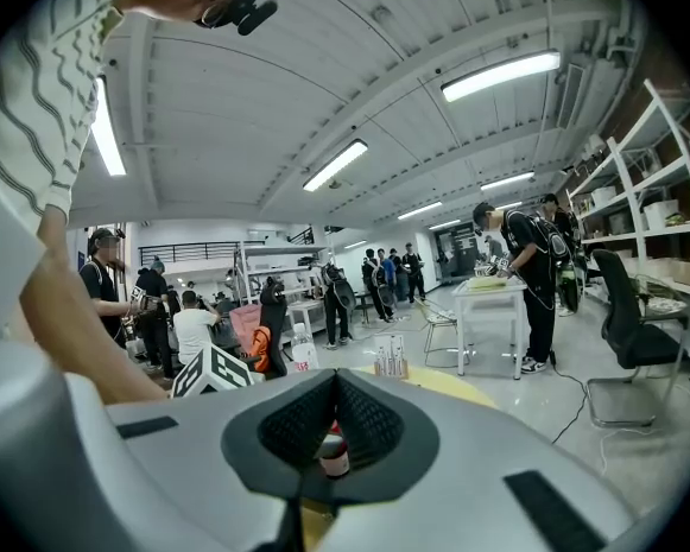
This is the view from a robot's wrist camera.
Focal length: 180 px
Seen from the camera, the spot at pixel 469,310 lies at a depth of 1.41 m.
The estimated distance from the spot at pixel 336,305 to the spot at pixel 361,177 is 2.40 m.
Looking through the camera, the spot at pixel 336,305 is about 2.93 m away.
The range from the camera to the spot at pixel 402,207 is 4.49 m.
